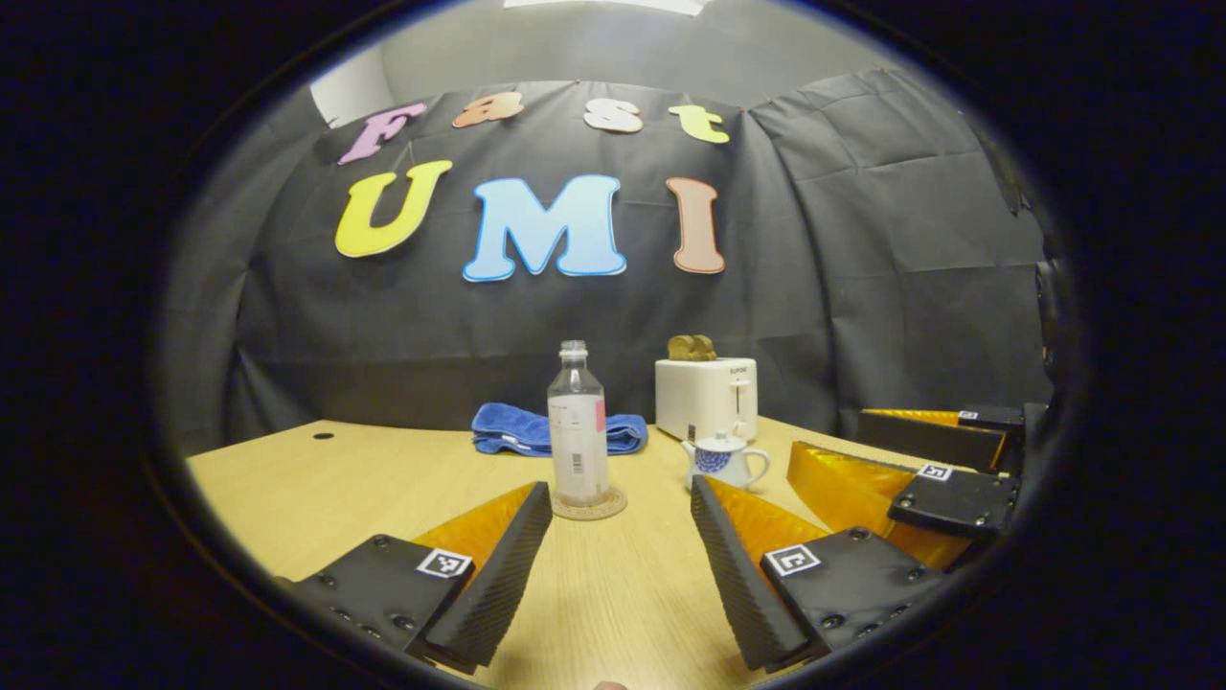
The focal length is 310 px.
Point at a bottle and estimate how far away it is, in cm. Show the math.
Location: (577, 391)
Edges: (549, 425), (606, 420)
Size in pixels = √((606 - 549)² + (425 - 420)²) = 57 px
Real size ≈ 6.8 cm
Distance = focal length · real size / size in pixels = 310 · 6.8 / 57 = 37.0 cm
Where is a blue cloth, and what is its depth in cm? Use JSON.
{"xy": [512, 429], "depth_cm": 62.0}
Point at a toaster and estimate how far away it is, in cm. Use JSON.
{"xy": [704, 389], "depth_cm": 52.4}
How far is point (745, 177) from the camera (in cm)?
75.5
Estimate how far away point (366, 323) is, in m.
0.62
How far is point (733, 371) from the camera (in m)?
0.53
